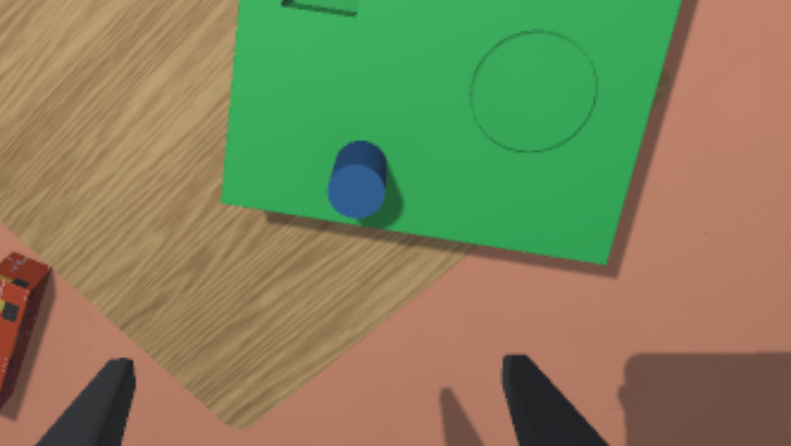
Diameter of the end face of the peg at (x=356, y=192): 24 millimeters
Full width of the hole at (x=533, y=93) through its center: 54 millimeters
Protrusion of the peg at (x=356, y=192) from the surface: 35 millimeters
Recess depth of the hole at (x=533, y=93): 3 millimeters
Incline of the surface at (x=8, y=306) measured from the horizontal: 1°
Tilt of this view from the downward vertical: 22°
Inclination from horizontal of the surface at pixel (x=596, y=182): 0°
